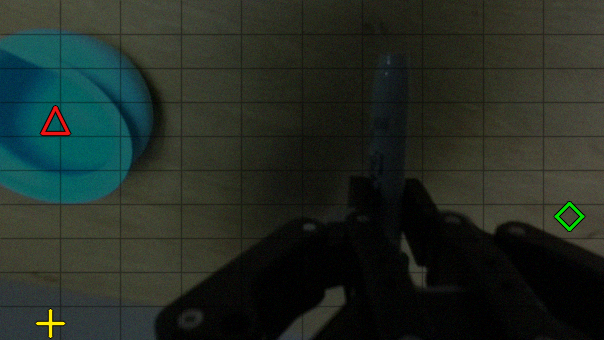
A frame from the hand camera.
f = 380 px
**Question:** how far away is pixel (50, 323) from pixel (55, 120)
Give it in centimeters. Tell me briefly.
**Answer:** The segment joining pixel (55, 120) and pixel (50, 323) has a length of 22.3 cm.

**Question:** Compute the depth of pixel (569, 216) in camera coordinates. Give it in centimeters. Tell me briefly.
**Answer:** In this image, the depth of pixel (569, 216) is roughly 35.4 cm.

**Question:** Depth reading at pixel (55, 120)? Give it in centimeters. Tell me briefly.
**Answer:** The camera is separated from pixel (55, 120) by 26.1 cm.

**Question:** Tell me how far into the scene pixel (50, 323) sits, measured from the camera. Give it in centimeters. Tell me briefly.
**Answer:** In camera coordinates, pixel (50, 323) has a depth of 37.1 cm.

